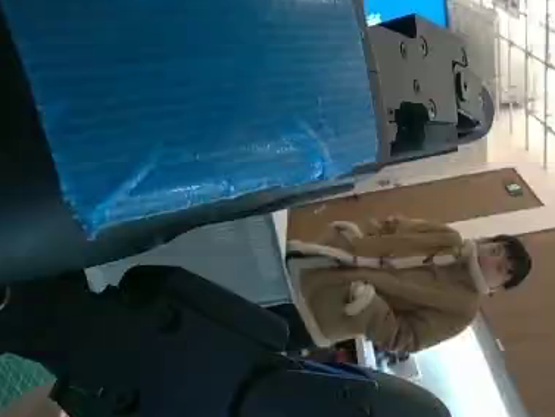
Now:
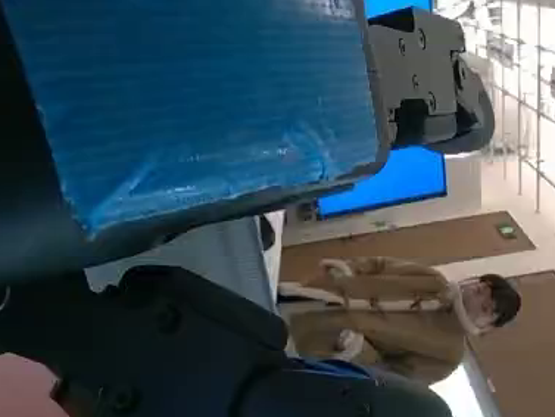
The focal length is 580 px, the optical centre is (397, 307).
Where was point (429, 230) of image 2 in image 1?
[434, 188]
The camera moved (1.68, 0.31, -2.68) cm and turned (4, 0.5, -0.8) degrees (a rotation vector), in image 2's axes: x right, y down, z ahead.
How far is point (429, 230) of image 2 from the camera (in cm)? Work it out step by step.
Match in image 1: (434, 188)
Lens distortion: small
Corrected for the turn = (434, 188) rotated by (-4, -0.5, 0.8) degrees = (430, 230)
Shift in x = 430 - 429 = 1 px, too small to triangulate
Depth by eye: about 505.4 cm
